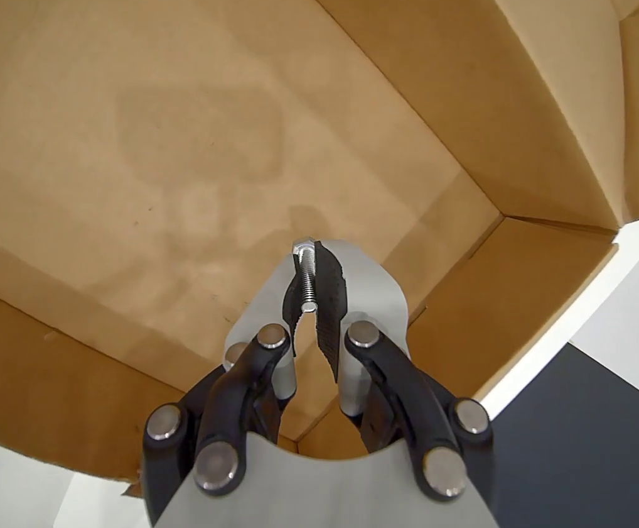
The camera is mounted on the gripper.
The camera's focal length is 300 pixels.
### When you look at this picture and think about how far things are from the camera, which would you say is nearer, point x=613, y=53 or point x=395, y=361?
point x=395, y=361

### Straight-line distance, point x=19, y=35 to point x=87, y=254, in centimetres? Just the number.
9.5

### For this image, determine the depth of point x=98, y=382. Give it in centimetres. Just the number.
14.9

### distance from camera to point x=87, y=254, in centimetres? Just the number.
14.7

